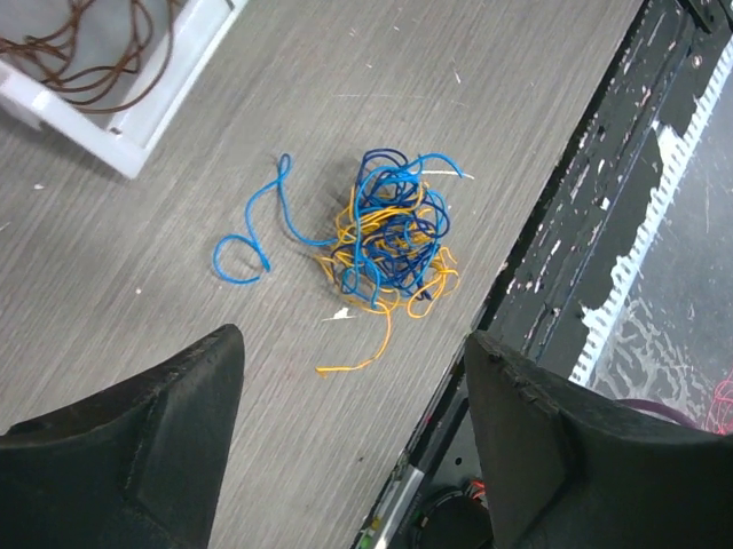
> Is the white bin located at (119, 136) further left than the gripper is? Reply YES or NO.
YES.
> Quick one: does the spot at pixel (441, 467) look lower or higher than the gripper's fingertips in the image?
Lower.
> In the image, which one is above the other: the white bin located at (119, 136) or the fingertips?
The white bin located at (119, 136).
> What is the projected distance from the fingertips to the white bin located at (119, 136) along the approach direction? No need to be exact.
About 0.11 m.
